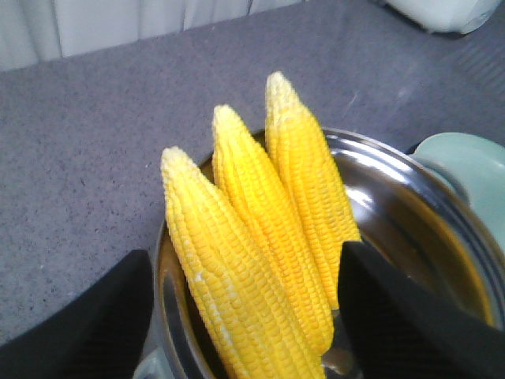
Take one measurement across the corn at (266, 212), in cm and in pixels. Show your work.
Real size: about 16.2 cm
Opposite edges: (213, 120), (332, 324)
Apparent size = sqrt((332 - 213)^2 + (324 - 120)^2) = 236 px
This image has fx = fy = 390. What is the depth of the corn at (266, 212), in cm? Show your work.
Distance from the camera = focal length * real size / apparent size = 390 * 16.2 / 236 = 26.8 cm
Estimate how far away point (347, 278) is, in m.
0.109
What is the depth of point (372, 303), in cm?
9.4
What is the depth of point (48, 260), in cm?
34.5
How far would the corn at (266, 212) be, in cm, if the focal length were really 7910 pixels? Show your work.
Distance from the camera = focal length * real size / apparent size = 7910 * 16.2 / 236 = 543.0 cm
